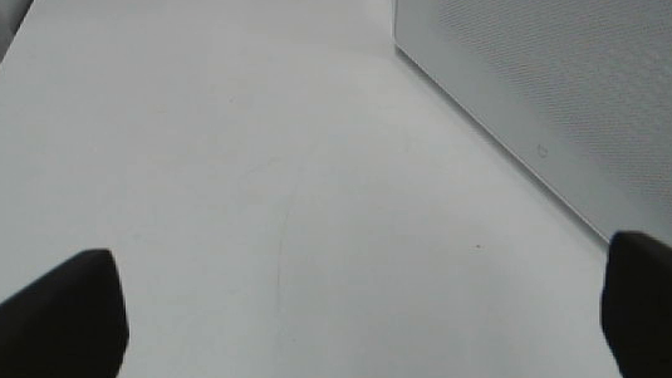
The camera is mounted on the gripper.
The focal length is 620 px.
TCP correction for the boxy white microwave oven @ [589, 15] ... right: 5 inches, up: 1 inch
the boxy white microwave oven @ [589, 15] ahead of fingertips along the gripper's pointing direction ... 10 inches
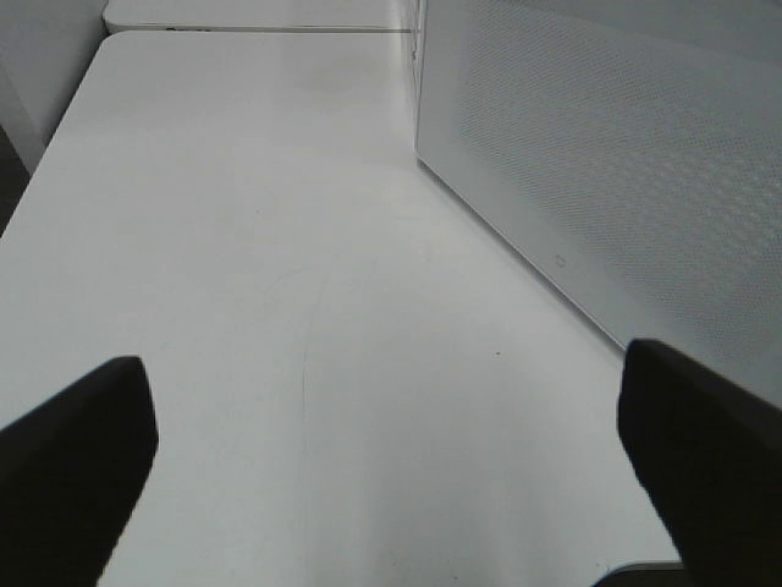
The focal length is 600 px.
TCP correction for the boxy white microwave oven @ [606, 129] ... right: 5 inches, up: 1 inch
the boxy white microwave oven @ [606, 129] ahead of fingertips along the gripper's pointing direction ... 10 inches
